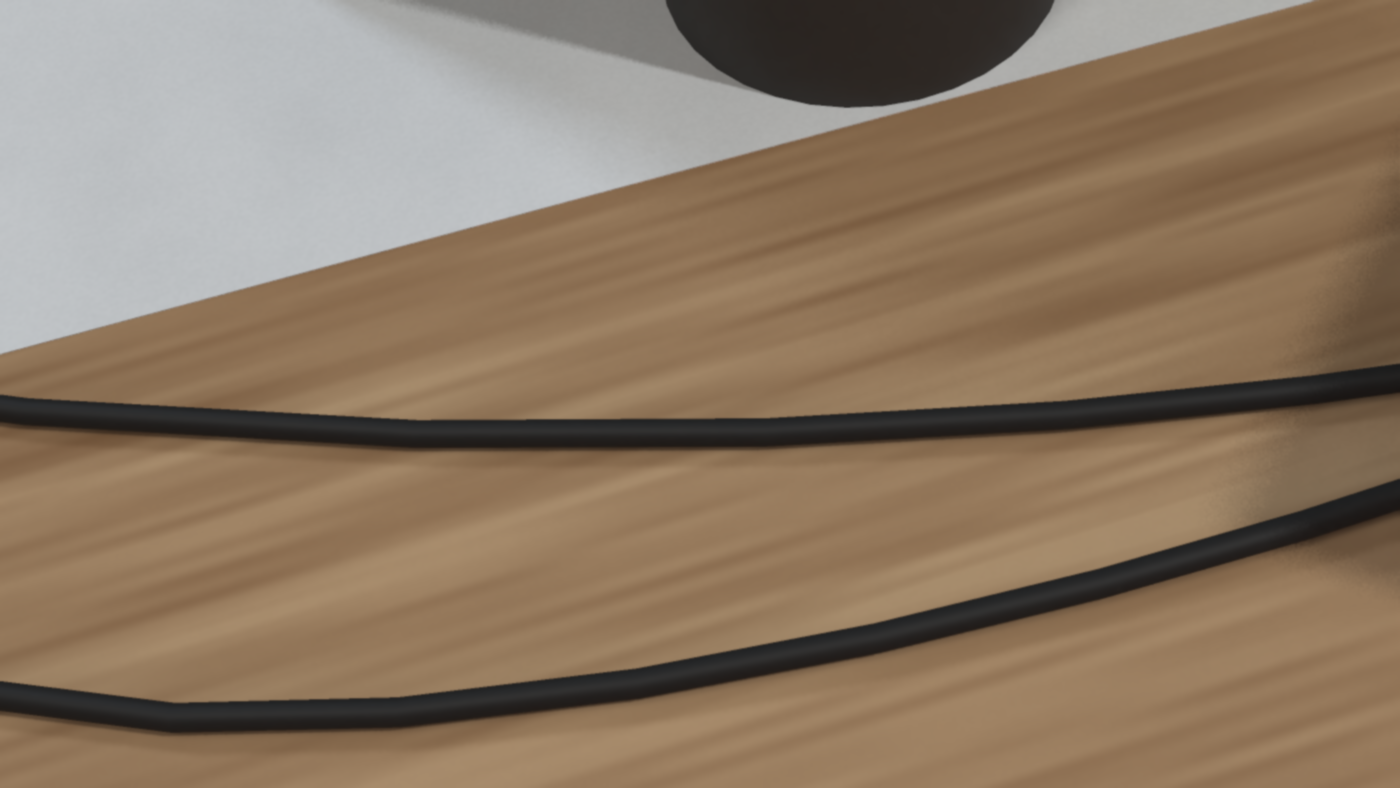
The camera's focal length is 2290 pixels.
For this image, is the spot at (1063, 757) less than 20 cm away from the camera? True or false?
False
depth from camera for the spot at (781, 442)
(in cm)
29.0 cm
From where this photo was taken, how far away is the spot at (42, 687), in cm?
27.8 cm
